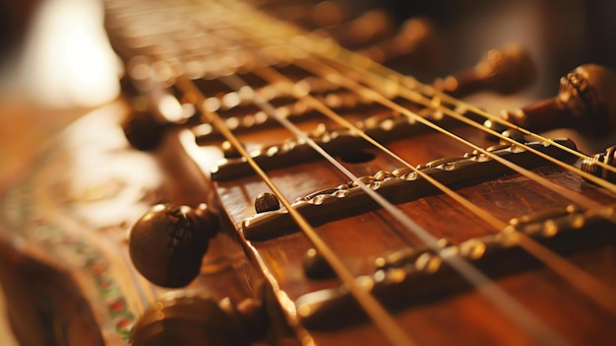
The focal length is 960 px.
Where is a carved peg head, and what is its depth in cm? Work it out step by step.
Position in the image: (171, 242)
Edge pixels: (140, 272), (208, 210)
Span in pixels = √((208 − 140)² + (272 − 210)²) = 92 px
Physical span ≈ 3.1 cm
Depth = focal length × physical span / span in pixels = 960 × 3.1 / 92 = 32.3 cm
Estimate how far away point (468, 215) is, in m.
0.308
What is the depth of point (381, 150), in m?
0.373
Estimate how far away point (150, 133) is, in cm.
45.8
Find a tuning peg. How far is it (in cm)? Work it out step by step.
Position in the image: (493, 73)
Edge pixels: (437, 89), (533, 63)
Span in pixels = √((533 − 437)² + (89 − 63)²) = 99 px
Physical span ≈ 4.9 cm
Depth = focal length × physical span / span in pixels = 960 × 4.9 / 99 = 47.5 cm
